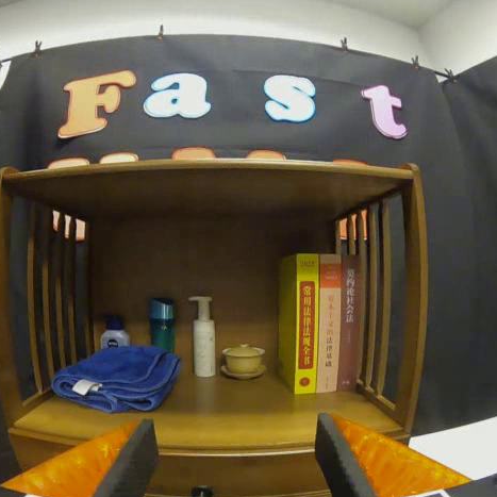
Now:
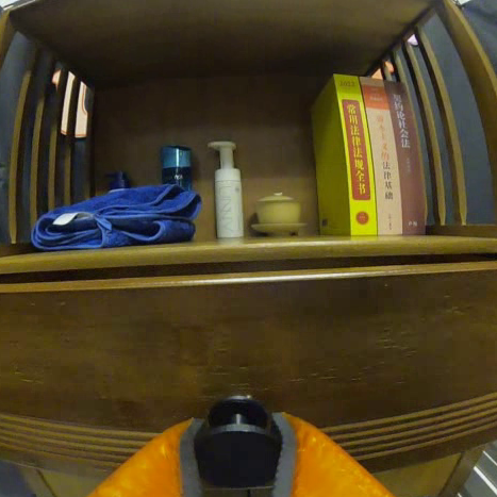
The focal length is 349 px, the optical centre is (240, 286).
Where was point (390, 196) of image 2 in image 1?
[329, 364]
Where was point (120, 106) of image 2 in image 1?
[112, 245]
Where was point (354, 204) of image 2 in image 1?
[299, 372]
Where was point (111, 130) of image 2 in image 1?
[104, 267]
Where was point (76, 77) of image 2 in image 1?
[71, 218]
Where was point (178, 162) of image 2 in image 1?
[163, 314]
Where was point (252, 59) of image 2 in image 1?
[230, 211]
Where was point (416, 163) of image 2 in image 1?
[357, 335]
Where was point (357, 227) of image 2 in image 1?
[299, 388]
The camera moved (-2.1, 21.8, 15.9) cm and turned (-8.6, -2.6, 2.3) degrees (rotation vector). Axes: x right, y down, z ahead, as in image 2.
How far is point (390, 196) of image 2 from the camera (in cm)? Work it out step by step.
Same point in image 1: (329, 364)
Lens distortion: too large to triangulate
Depth by eye ~ 46.5 cm
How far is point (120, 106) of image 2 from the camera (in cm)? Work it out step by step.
Same point in image 1: (112, 245)
Lens distortion: too large to triangulate
Depth by eye ~ 63.0 cm
